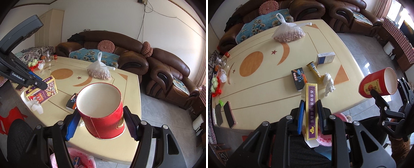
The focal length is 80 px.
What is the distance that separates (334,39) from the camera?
1.549 ft

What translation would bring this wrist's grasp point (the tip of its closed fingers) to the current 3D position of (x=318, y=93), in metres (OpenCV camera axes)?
(0.030, 0.007, 0.202)

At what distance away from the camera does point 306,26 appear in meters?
0.533

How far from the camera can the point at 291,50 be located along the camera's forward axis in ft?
1.376

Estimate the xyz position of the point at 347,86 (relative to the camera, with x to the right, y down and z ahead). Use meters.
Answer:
(0.170, 0.016, 0.348)

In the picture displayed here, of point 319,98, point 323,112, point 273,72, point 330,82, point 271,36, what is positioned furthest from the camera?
point 271,36

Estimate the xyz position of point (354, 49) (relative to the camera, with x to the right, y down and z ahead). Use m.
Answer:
(0.720, -0.554, 1.085)

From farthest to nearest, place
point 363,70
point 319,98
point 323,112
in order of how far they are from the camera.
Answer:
point 363,70
point 319,98
point 323,112

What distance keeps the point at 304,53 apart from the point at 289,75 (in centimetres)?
15.0

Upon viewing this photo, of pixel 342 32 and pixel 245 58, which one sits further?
pixel 342 32

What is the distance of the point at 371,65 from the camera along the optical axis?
98.6cm

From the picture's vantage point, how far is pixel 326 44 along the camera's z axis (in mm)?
446

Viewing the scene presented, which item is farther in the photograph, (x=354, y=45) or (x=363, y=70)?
(x=354, y=45)

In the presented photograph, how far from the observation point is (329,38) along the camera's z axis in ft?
1.548

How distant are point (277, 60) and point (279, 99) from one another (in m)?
0.211

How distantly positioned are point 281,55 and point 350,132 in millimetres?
448

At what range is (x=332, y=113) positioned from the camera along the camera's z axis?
0.303 metres

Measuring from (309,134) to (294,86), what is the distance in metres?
0.258

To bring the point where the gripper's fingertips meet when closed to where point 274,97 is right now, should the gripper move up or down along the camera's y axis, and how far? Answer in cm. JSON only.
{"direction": "down", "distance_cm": 2.9}

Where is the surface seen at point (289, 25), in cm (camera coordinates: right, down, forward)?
(-13.0, -34.0, 36.3)

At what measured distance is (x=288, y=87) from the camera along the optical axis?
13.29 inches

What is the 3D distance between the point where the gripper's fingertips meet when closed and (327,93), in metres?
0.183

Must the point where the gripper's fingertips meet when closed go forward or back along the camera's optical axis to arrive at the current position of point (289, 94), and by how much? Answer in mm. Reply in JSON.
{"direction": "forward", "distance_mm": 196}

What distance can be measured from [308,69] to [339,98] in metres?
0.197

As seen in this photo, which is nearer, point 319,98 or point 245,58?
point 319,98

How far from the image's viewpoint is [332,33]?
1.645ft

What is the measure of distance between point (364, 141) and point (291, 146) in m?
0.373
